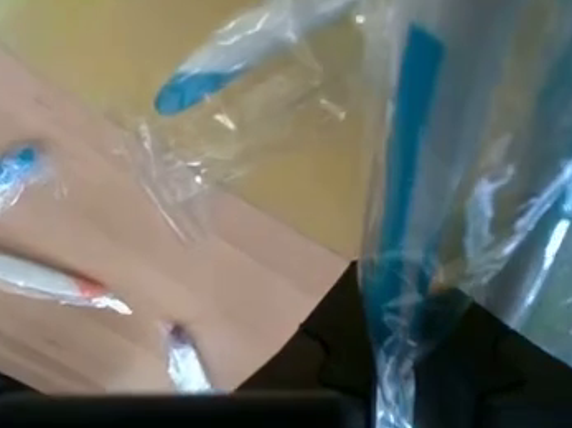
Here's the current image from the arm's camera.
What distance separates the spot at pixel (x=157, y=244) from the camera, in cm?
Roughly 23.9 cm

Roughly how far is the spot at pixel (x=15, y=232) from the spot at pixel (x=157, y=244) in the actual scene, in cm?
Roughly 7.9 cm

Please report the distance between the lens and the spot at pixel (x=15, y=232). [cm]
Roughly 27.0 cm

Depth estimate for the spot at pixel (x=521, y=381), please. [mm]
Roughly 60 mm

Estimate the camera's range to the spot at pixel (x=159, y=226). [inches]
Roughly 9.0 in

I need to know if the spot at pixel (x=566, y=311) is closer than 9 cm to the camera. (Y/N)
N

